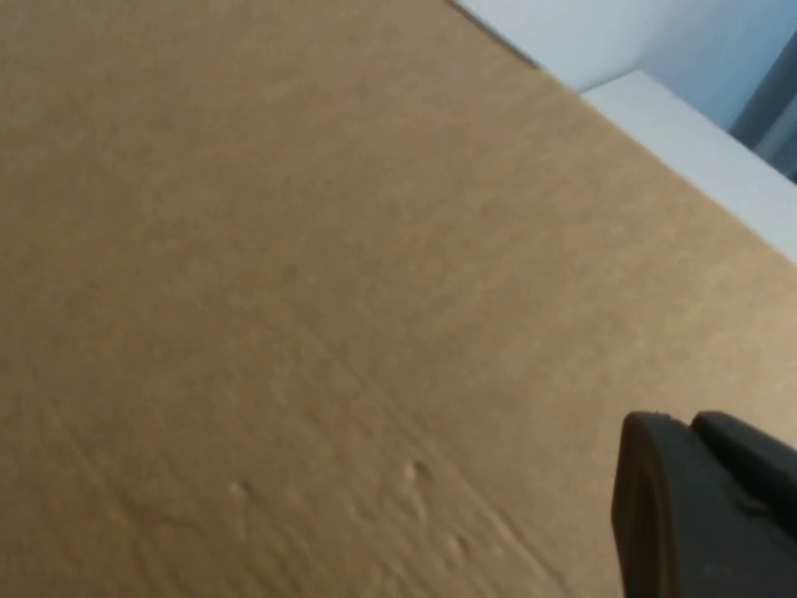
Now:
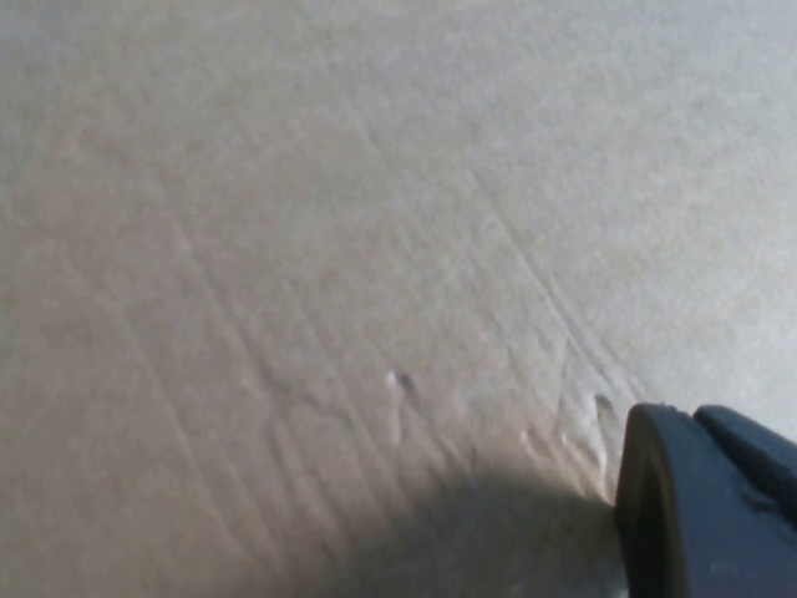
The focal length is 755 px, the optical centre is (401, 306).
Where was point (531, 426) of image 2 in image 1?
[357, 500]
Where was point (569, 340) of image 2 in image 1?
[385, 423]
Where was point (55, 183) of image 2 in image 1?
out of view
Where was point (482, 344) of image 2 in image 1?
[311, 443]
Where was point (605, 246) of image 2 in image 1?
[411, 340]
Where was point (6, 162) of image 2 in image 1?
out of view
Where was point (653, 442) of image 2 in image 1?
on the gripper
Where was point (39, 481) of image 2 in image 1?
out of view
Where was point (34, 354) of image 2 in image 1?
out of view
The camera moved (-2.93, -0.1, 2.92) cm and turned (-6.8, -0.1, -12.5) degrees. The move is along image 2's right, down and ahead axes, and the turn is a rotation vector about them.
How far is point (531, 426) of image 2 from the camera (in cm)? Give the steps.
Match in image 1: (357, 500)
Lens distortion: small
With the camera's turn undone = (357, 500) rotated by (6.8, 0.1, 12.5) degrees = (329, 394)
Parallax in x = 329 - 531 = -202 px
Pixels from centre = 329 - 401 = -72 px
Depth = (focal length * move right - pixels from centre * move ahead) / parallax = (755 * (-2.93) - (-72) * 2.92) / (-202) = (-2212.15 - (-210.24)) / (-202) = -2001.91 / (-202) = 9.9 cm
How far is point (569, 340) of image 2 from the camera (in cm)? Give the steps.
Match in image 1: (385, 423)
Lens distortion: small
With the camera's turn undone = (385, 423) rotated by (6.8, 0.1, 12.5) degrees = (371, 327)
Parallax in x = 371 - 569 = -198 px
Pixels from centre = 371 - 401 = -30 px
Depth = (focal length * move right - pixels from centre * move ahead) / parallax = (755 * (-2.93) - (-30) * 2.92) / (-198) = (-2212.15 - (-87.6)) / (-198) = -2124.55 / (-198) = 10.7 cm
